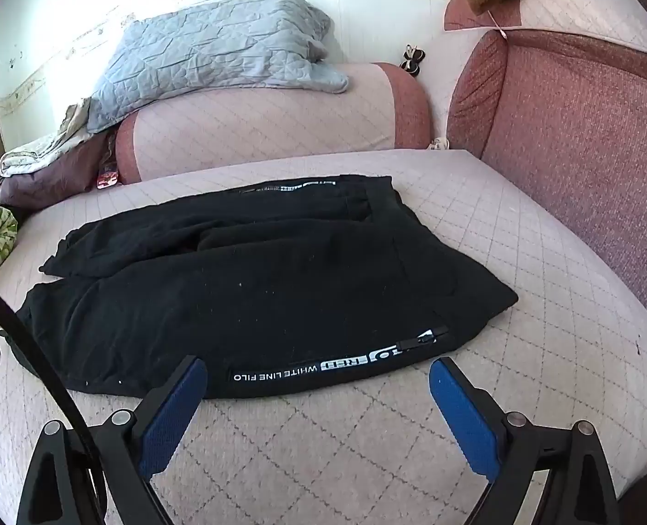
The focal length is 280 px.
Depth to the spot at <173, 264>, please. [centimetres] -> Roughly 23.4 cm from the viewpoint.
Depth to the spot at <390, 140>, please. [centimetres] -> Roughly 59.3 cm from the viewpoint.
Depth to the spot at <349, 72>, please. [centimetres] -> Roughly 54.8 cm from the viewpoint.
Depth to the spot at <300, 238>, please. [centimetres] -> Roughly 23.9 cm from the viewpoint.
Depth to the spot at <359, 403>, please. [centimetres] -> Roughly 15.3 cm from the viewpoint.
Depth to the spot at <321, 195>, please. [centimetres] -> Roughly 34.1 cm from the viewpoint.
